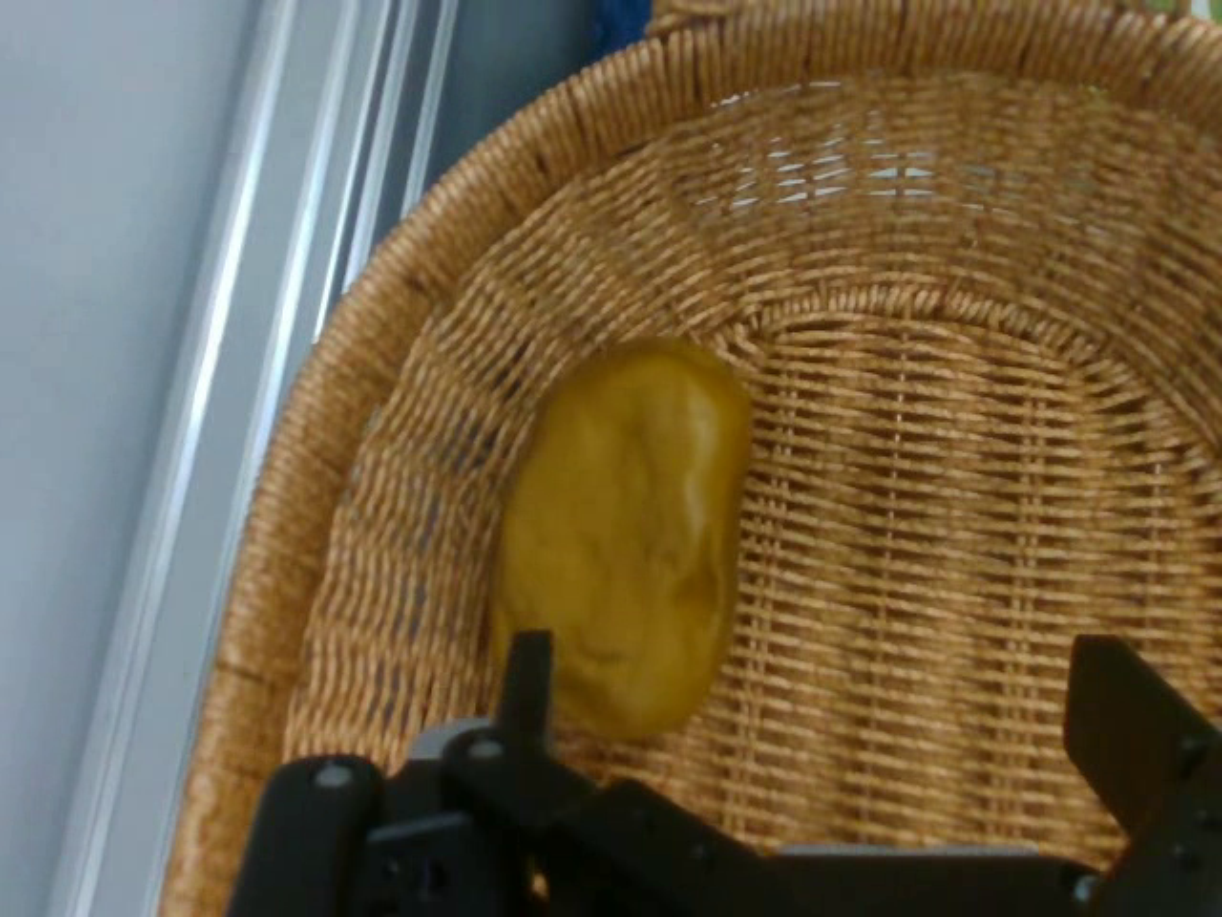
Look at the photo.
Q: how wide the potato at (629, 533) is?
(A) 2.3 centimetres
(B) 3.4 centimetres
(C) 7.9 centimetres
(D) 5.2 centimetres
A: (D) 5.2 centimetres
Q: Range to the potato at (629, 533)?
(A) 35.4 centimetres
(B) 17.0 centimetres
(C) 24.5 centimetres
A: (C) 24.5 centimetres
Q: The potato at (629, 533): how long?
(A) 8.9 centimetres
(B) 16.3 centimetres
A: (A) 8.9 centimetres
